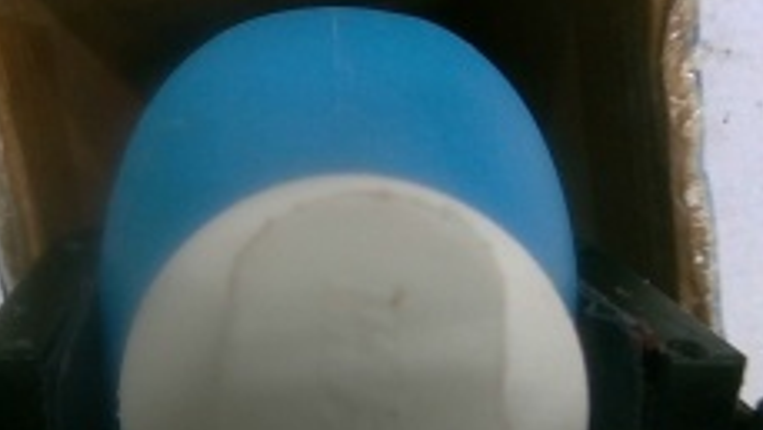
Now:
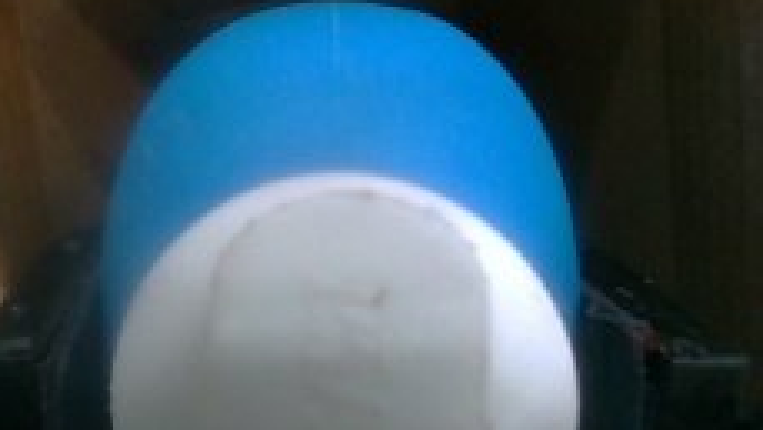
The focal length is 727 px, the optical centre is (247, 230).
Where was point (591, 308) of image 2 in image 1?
on the gripper
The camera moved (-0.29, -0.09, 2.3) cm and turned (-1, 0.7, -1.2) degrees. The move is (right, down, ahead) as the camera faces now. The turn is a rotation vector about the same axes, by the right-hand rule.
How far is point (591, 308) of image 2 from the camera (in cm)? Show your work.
In image 1: it moves with the camera, so can't triangulate
Estimated depth ~ 8.0 cm
